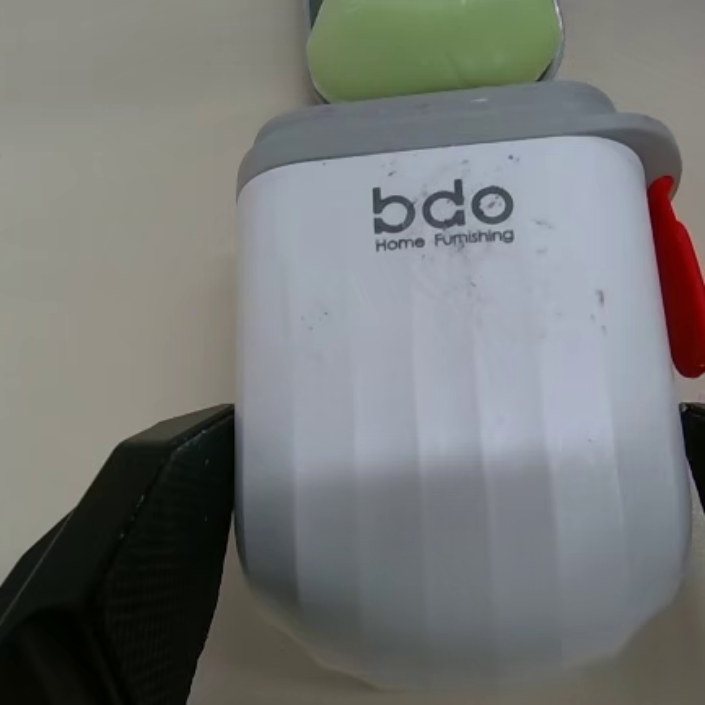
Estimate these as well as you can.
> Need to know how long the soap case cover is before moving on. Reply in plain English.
It's 81 mm long.
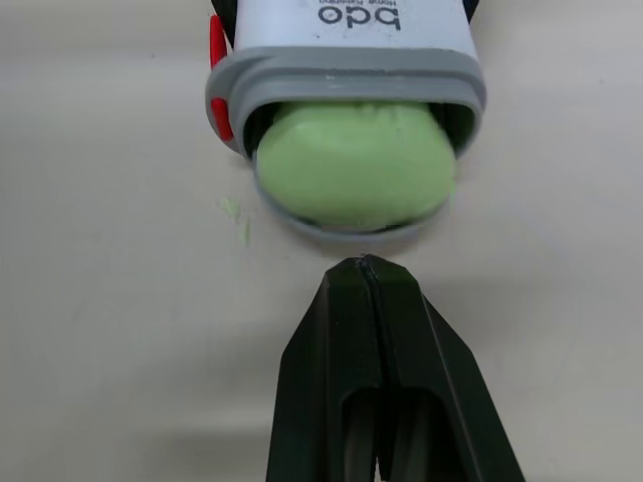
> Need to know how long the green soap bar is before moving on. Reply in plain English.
It's 51 mm long.
